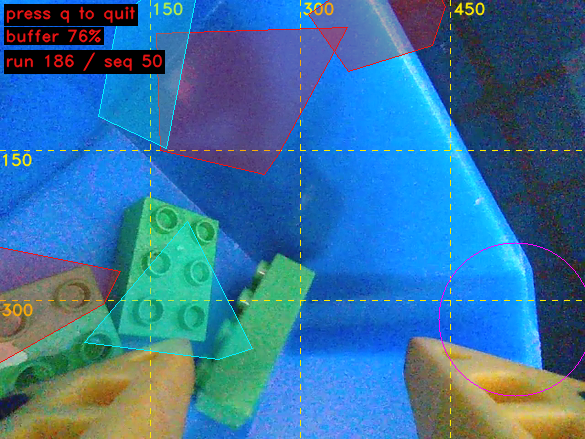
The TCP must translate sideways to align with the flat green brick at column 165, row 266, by 4.6 centimeters to the left.
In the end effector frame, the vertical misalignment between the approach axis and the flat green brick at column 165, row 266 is 0.4 centimeters up.
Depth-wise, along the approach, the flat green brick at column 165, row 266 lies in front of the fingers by 3.6 centimeters.
